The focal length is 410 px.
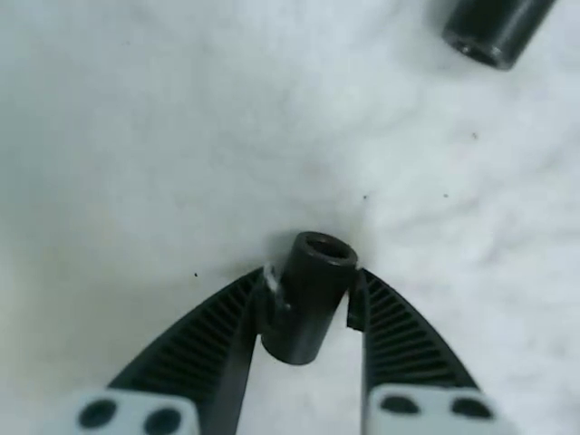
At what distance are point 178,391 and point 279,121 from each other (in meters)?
0.07

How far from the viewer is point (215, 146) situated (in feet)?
0.37

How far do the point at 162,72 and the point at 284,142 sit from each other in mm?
37

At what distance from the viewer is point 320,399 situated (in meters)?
0.14

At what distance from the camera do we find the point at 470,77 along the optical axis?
0.10 meters

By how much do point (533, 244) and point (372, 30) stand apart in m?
0.07

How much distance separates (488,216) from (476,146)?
0.02 meters

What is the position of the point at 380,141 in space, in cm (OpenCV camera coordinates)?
(2.1, -2.0, 10.6)

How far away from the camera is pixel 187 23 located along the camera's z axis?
0.10m

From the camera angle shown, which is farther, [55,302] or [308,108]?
[55,302]

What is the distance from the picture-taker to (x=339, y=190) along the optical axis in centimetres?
11.2

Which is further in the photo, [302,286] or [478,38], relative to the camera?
[302,286]

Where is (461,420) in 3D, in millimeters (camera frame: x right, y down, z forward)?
(29, 36, 72)

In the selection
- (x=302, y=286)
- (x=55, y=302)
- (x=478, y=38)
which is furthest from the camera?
(x=55, y=302)

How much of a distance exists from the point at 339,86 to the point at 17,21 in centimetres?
8.9

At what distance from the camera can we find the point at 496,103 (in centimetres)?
10.0

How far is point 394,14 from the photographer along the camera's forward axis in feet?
0.32

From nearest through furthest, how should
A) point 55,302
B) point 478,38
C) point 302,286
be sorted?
point 478,38
point 302,286
point 55,302

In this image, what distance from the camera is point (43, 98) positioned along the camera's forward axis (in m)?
0.12

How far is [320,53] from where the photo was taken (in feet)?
0.33

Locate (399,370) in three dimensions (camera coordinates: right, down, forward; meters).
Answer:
(0.021, 0.032, 0.087)

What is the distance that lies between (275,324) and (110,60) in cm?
8.5
